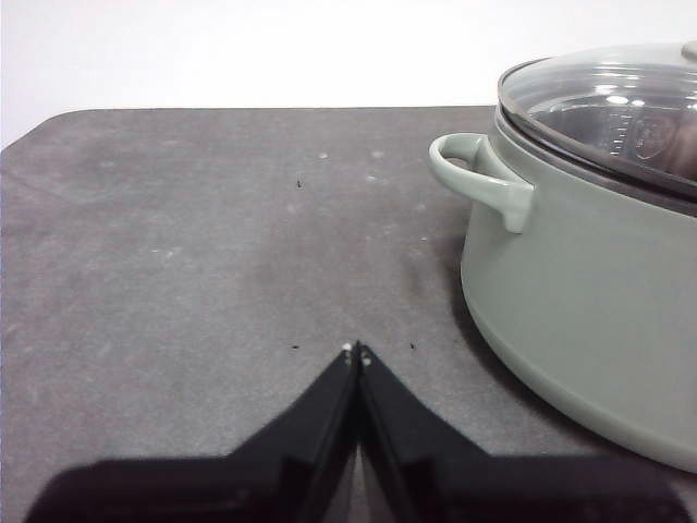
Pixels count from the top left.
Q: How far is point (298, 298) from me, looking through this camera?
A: About 0.346 metres.
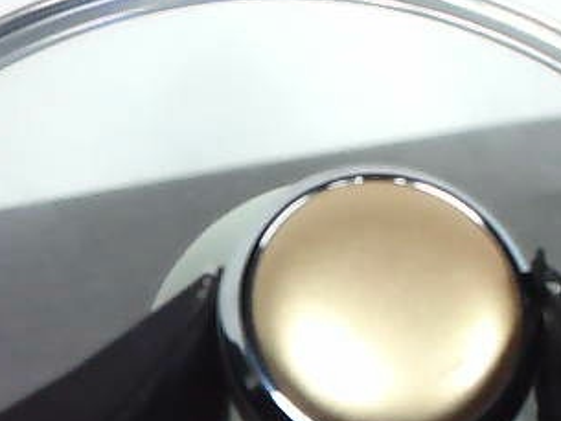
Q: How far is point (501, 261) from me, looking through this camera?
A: About 0.105 metres.
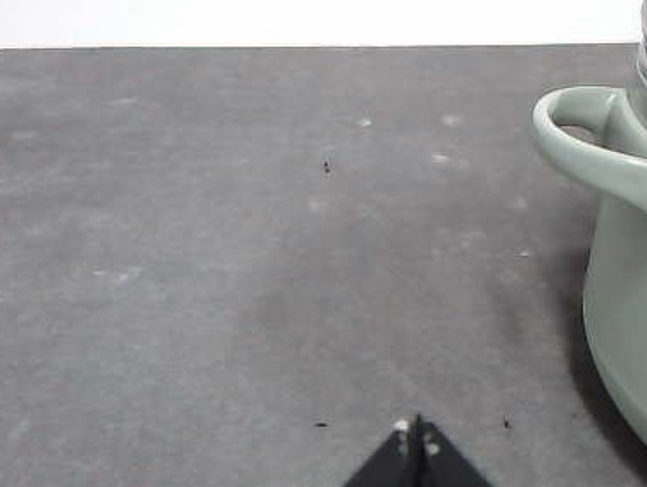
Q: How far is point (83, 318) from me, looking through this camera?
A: About 0.377 metres.
